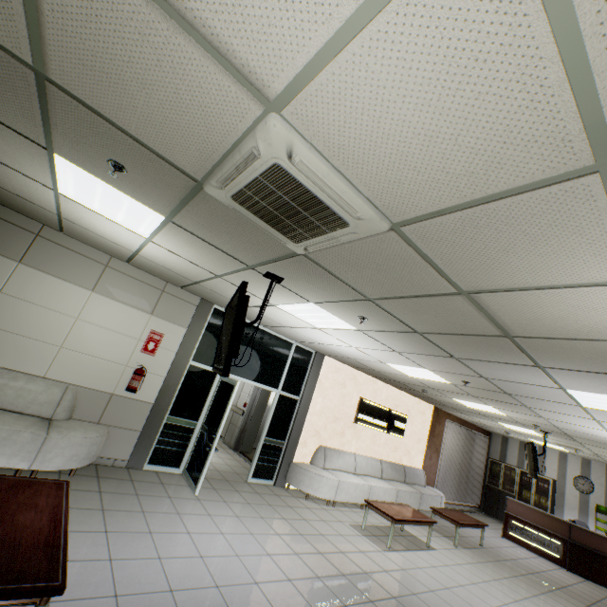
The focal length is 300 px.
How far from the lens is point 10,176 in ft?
10.9

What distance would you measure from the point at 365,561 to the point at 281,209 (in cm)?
566

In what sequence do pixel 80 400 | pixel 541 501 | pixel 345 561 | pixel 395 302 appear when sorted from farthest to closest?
pixel 541 501, pixel 80 400, pixel 345 561, pixel 395 302

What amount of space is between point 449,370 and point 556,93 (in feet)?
16.0

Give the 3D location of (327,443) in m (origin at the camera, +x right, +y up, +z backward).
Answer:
(0.64, -3.73, -8.09)

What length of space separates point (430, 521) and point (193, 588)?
540cm

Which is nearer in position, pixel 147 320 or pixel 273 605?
pixel 273 605

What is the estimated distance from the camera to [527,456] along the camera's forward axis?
854cm

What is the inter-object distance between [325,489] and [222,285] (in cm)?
528

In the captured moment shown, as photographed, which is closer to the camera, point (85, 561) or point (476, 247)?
point (476, 247)

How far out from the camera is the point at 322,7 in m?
1.00

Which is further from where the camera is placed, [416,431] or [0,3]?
[416,431]

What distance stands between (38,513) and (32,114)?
3.10m

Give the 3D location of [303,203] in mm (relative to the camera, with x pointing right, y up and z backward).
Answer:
(-3, 648, -1965)

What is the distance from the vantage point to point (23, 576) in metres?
1.90

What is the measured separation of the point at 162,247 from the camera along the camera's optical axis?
396cm

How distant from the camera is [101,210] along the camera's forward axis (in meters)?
3.39

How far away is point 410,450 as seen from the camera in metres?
10.3

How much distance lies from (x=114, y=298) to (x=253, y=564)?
458cm

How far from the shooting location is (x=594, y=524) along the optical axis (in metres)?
10.6

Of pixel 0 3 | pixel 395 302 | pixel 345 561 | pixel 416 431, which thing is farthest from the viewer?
pixel 416 431

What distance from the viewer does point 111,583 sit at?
277 cm

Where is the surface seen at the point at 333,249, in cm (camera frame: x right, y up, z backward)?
(25, 45, -254)
